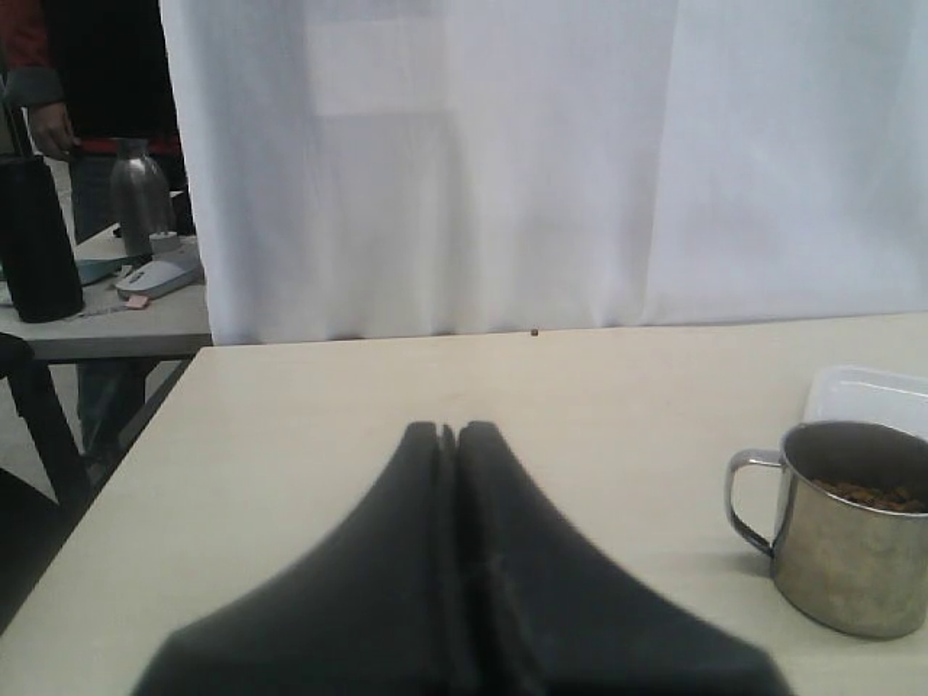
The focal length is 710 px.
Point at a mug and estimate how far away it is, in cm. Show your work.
Position in the image: (848, 561)
Edge pixels: (826, 422), (826, 624)
Span in the image = 624 - 422 = 202 px
Real span ≈ 9.8 cm
Depth = focal length × real span / span in the image = 710 × 9.8 / 202 = 34.4 cm
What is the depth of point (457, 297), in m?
0.67
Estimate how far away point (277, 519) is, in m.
0.44
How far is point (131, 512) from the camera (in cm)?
45.6
